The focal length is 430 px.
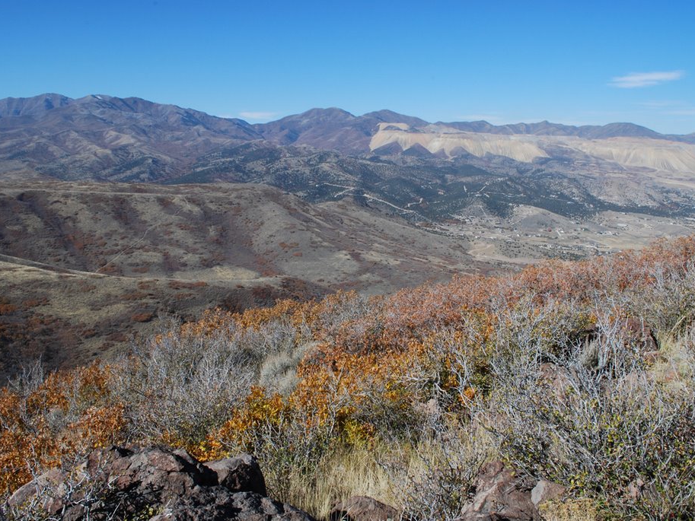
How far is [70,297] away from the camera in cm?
2848

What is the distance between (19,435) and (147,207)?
61.1 m

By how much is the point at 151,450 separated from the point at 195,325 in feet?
53.9

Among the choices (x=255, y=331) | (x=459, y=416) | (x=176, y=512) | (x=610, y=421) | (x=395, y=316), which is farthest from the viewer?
(x=255, y=331)

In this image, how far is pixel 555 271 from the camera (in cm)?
1119

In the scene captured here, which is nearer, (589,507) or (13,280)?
(589,507)

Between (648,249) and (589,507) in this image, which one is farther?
(648,249)

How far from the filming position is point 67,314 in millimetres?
26658

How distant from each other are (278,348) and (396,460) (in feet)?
30.9

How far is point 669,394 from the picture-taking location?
3225 mm

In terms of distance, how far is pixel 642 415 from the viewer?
2851mm

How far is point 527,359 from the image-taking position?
4167 mm

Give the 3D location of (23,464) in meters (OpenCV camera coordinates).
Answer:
(-3.94, 2.49, 5.40)

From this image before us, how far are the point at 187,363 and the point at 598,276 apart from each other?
1117 cm

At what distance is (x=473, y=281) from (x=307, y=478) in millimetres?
10281

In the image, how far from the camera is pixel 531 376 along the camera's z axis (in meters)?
3.84

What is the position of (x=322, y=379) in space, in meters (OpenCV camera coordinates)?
(-0.33, 1.59, 5.77)

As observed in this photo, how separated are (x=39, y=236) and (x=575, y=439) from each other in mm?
61297

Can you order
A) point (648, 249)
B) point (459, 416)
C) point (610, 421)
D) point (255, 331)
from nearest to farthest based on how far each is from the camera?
point (610, 421) < point (459, 416) < point (648, 249) < point (255, 331)

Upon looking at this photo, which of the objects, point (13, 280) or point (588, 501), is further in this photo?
point (13, 280)

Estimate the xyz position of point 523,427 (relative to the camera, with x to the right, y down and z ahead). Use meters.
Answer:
(1.33, 1.27, 3.21)

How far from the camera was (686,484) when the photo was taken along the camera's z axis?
8.35 feet

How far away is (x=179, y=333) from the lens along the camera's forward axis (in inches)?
717
